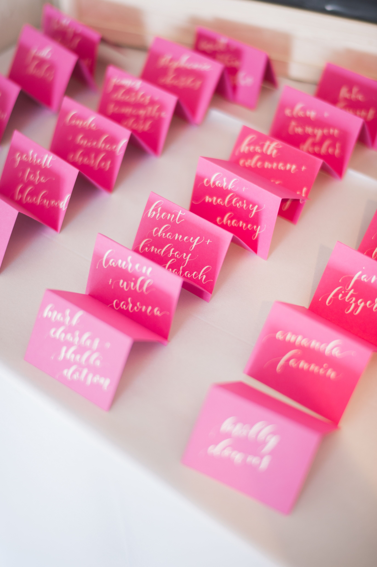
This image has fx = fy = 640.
How wide do my fingers need to spread to hold the light pink card near (254, 443)? 3.3in.
